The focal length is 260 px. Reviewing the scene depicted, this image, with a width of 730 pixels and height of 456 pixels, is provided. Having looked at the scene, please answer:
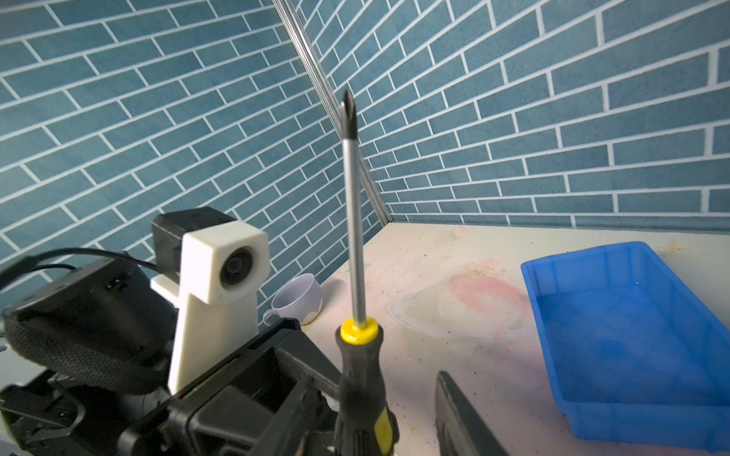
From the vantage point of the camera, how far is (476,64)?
1.518ft

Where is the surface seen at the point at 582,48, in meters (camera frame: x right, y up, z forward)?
(0.302, 0.244, 0.359)

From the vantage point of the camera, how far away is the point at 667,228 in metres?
0.397

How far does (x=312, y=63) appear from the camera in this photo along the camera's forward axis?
772mm

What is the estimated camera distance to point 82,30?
20.30 inches

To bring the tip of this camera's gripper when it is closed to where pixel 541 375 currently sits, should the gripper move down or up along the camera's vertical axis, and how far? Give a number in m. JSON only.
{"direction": "down", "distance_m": 0.104}

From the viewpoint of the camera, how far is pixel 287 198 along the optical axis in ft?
2.513

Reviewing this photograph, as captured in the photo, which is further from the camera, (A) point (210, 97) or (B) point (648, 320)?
(A) point (210, 97)

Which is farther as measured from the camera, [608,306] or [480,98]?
[480,98]

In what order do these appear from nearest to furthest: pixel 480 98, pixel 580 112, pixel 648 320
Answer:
pixel 648 320 < pixel 580 112 < pixel 480 98

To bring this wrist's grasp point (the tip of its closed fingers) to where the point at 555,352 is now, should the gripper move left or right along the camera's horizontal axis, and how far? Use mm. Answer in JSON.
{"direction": "right", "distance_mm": 230}

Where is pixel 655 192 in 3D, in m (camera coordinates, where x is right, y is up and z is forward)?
(0.435, 0.060, 0.386)

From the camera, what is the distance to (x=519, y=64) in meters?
0.418

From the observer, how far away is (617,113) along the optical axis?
0.370m

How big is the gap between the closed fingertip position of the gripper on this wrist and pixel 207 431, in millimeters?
71

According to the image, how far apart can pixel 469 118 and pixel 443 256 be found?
0.280 metres

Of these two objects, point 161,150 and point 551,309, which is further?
point 161,150

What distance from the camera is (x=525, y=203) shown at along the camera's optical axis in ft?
1.790

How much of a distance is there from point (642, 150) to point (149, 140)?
0.922 meters

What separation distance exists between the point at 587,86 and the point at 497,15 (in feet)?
0.555

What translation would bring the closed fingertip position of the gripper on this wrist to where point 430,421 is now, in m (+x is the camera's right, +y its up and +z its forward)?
(0.078, -0.165, 0.222)

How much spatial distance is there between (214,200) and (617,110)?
812 millimetres

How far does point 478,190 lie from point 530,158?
135mm

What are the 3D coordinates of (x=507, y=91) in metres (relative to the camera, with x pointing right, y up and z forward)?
(0.249, 0.237, 0.454)

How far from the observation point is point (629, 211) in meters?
0.422

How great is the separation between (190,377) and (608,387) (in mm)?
373

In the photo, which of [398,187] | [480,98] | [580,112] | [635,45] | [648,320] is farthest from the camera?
[398,187]
